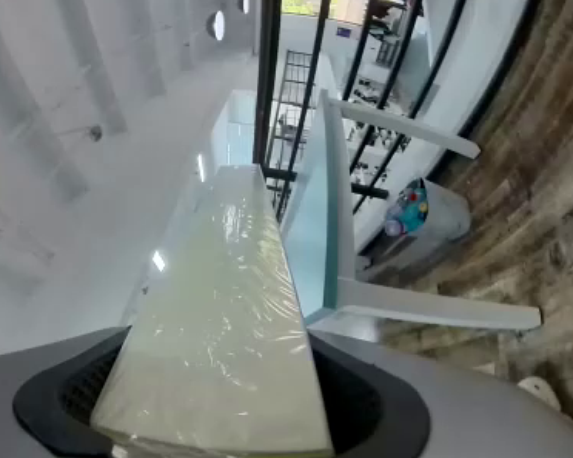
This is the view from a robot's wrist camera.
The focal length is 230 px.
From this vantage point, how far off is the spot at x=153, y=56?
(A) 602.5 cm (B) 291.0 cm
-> (B) 291.0 cm
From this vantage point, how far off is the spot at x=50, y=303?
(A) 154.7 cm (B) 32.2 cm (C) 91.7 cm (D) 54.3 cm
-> (A) 154.7 cm
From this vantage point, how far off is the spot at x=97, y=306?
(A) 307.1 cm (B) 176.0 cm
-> (B) 176.0 cm
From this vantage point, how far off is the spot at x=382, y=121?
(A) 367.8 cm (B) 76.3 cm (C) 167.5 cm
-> (B) 76.3 cm
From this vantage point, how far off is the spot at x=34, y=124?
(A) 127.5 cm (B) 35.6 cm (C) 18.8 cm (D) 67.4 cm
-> (A) 127.5 cm
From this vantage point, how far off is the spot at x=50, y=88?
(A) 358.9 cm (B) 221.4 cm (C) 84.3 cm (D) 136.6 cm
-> (D) 136.6 cm
